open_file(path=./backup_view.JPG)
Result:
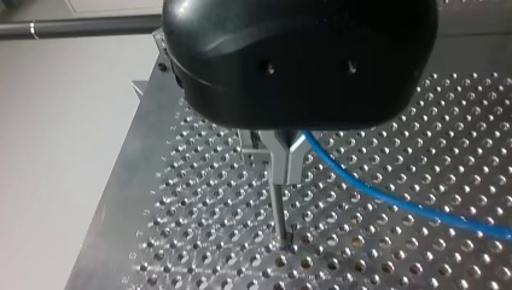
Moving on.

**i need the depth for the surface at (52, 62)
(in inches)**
It's about 66.5 inches away.

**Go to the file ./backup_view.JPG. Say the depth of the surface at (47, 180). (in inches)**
Maybe 50.8 inches.

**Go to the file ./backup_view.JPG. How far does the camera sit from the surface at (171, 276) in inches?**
11.5 inches, roughly.

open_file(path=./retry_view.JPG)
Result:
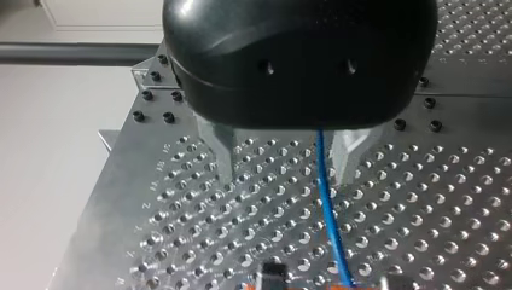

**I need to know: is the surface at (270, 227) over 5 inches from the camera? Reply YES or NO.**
YES

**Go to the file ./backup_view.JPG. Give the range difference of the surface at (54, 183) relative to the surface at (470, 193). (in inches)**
The surface at (54, 183) is farther by 38.4 inches.

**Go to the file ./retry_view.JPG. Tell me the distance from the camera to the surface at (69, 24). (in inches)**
Close to 67.9 inches.

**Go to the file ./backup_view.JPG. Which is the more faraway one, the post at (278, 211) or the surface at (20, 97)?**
The more distant is the surface at (20, 97).

